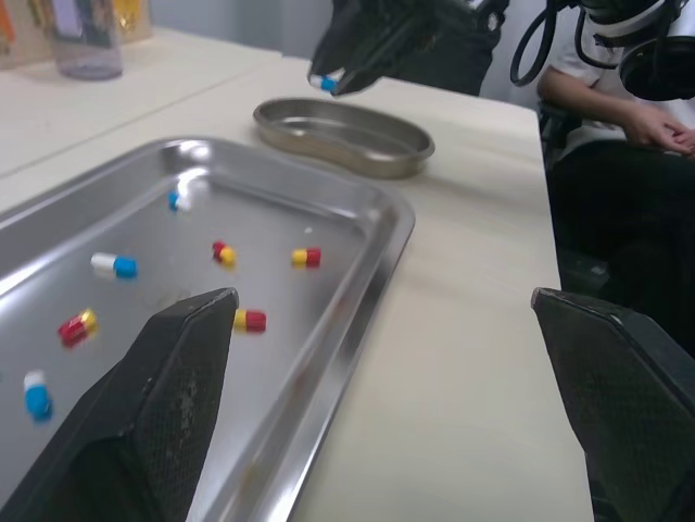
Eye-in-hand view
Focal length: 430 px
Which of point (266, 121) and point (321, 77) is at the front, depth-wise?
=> point (321, 77)
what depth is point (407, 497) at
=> 16.4 cm
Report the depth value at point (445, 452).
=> 18.1 cm
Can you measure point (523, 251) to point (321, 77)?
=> 18.8 cm
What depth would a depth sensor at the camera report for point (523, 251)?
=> 31.5 cm
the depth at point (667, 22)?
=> 30.7 cm
